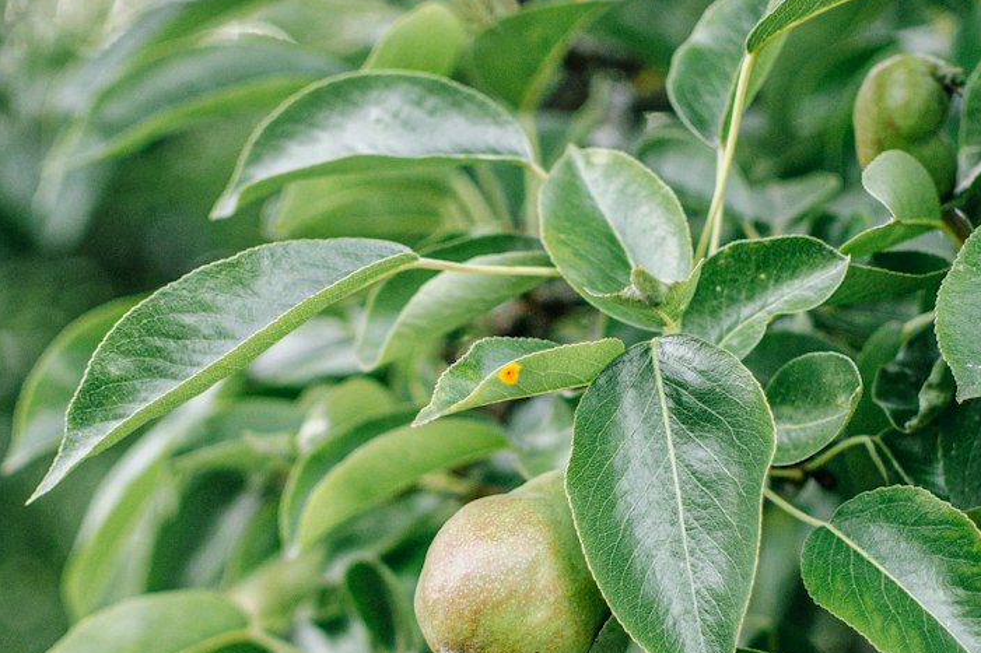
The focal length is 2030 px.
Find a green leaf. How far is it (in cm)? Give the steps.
Location: (212, 332)
Endpoints: (32, 495), (391, 241)
Apparent size = √((391 - 32)² + (495 - 241)²) = 440 px
Real size ≈ 10.0 cm
Distance = focal length · real size / apparent size = 2030 · 10.0 / 440 = 46.1 cm
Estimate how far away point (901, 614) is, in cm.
45.3
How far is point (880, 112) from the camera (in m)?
0.538
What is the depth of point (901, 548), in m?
0.460
